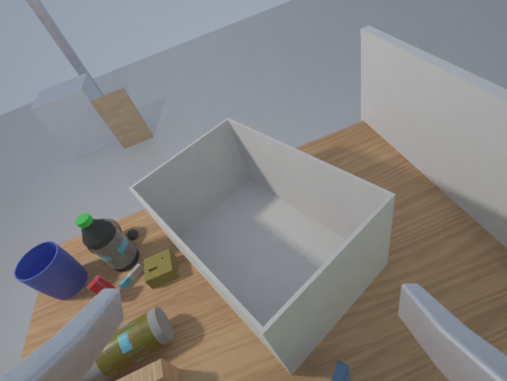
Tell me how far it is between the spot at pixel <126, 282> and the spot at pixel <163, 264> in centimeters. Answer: 10 centimeters
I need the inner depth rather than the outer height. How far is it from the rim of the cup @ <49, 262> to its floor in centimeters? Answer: 10 centimeters
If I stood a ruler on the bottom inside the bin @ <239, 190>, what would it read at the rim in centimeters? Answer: 18 centimeters
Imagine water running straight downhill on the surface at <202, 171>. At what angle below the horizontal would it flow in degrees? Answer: 90°
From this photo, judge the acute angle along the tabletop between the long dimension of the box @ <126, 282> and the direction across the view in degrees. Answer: 53°
